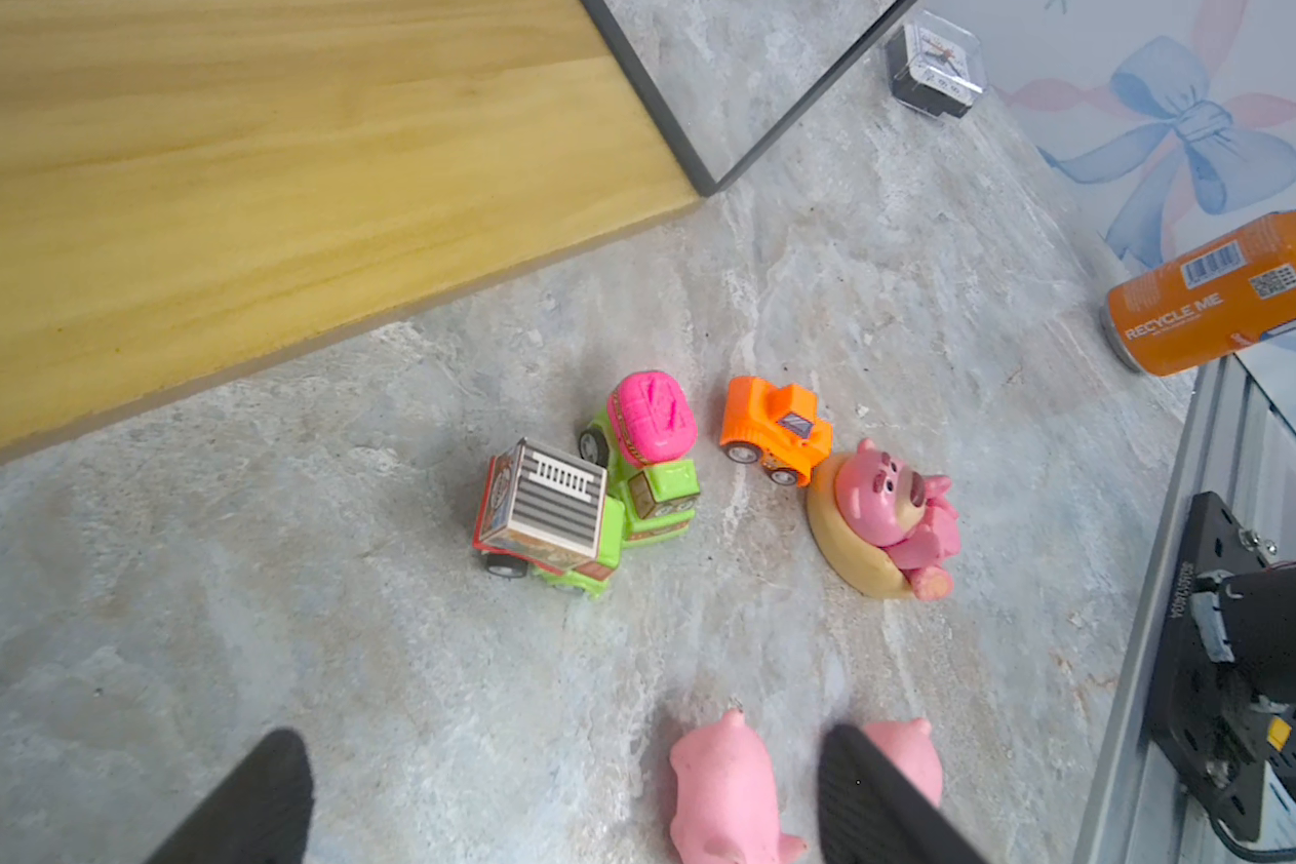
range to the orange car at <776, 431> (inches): 10.5
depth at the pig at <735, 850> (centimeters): 19.4
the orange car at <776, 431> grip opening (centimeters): 4.5
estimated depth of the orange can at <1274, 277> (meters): 0.406
